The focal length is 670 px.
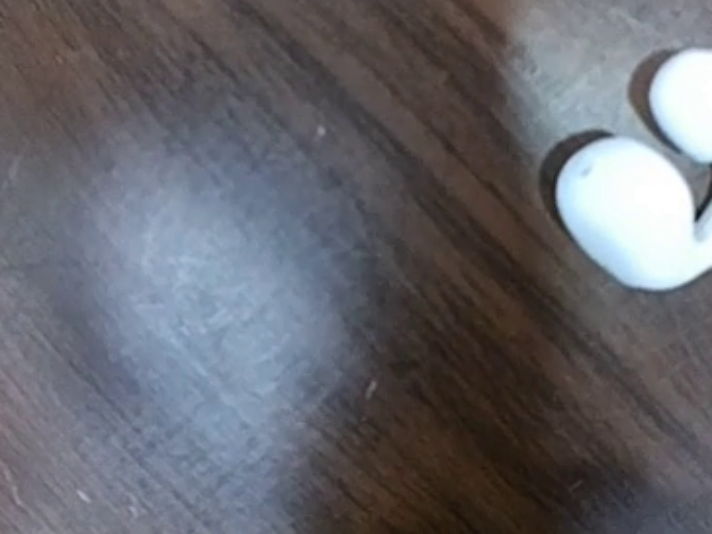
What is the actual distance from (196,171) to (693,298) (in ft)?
0.215

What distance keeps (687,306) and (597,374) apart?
0.048 feet

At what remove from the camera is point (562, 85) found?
0.240 ft

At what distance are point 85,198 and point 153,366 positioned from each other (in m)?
0.025

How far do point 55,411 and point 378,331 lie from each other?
55mm

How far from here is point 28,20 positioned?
3.22 inches

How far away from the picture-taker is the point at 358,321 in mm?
85

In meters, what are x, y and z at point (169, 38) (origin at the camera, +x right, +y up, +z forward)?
(-0.024, 0.029, 0.079)

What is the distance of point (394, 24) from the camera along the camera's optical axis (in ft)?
0.245

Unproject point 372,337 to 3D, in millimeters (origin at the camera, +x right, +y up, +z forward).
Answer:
(2, -9, 85)

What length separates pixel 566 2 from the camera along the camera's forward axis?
71 millimetres

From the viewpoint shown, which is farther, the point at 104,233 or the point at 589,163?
the point at 104,233

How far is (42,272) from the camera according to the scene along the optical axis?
91 millimetres

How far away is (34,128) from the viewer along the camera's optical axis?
3.38 inches

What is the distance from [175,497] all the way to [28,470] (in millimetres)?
29

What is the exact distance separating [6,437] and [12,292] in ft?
0.089

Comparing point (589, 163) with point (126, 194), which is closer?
point (589, 163)

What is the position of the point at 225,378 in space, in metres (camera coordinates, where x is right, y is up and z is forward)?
(-0.018, -0.015, 0.090)

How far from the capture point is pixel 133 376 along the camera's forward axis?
93 millimetres

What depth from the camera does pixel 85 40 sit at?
8.1 centimetres
